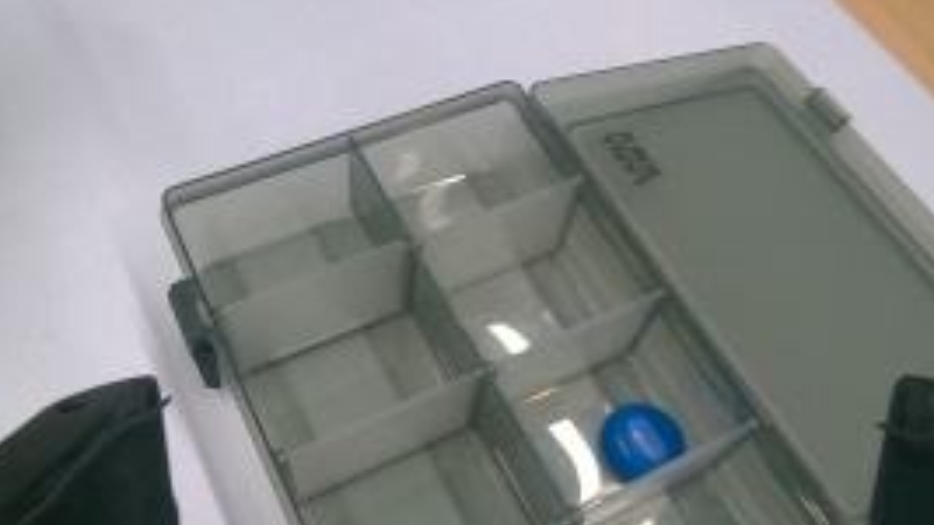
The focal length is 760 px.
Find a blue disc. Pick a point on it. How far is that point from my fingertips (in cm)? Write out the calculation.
Where the fingertips would meet: pixel (510, 401), depth: about 11.2 cm
Blue disc: pixel (645, 442), depth: about 24.7 cm
Ahead = object depth - fingertip depth = 24.7 - 11.2 = 13.5 cm
Right of the fingertips: about 5.5 cm
Down from the fingertips: about 2.1 cm
Total distance = sqrt(ahead^2 + right^2 + down^2) = sqrt(13.5^2 + 5.5^2 + 2.1^2) = 14.7 cm
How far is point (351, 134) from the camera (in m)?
0.254
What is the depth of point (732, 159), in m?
0.309
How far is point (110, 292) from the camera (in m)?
0.267
